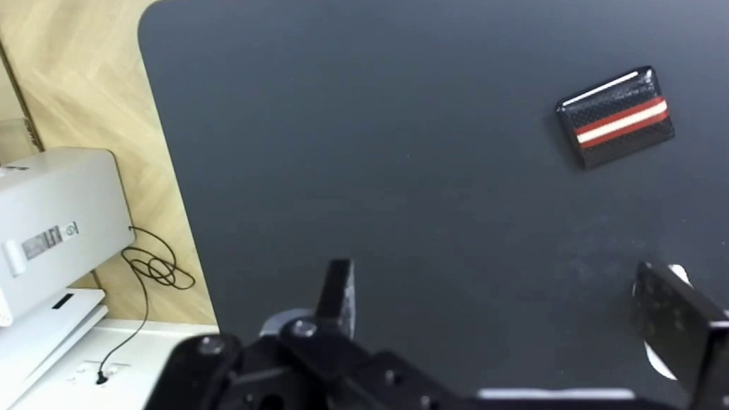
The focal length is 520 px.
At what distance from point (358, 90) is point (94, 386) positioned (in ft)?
5.01

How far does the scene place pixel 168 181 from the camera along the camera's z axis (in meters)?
1.73

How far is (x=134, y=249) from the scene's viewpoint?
1882 mm

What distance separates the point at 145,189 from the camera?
1.77m

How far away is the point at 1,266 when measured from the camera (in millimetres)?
1385

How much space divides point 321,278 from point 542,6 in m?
0.48

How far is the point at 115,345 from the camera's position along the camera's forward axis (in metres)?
1.89

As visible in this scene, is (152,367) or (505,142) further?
(152,367)

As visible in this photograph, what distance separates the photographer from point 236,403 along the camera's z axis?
107 millimetres

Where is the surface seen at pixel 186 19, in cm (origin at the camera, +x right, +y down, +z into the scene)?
(-22.8, -23.9, 69.4)

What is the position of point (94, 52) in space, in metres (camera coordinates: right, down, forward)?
(-0.803, -0.456, 1.626)

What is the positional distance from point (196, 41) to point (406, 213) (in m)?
0.36

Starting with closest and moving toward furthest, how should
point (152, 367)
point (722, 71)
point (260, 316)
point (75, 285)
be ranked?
point (722, 71)
point (260, 316)
point (152, 367)
point (75, 285)

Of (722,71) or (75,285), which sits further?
(75,285)

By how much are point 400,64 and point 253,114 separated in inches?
8.44

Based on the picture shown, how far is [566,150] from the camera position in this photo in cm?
62.8

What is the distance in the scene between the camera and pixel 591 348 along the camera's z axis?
2.361 ft

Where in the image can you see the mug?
(656, 362)
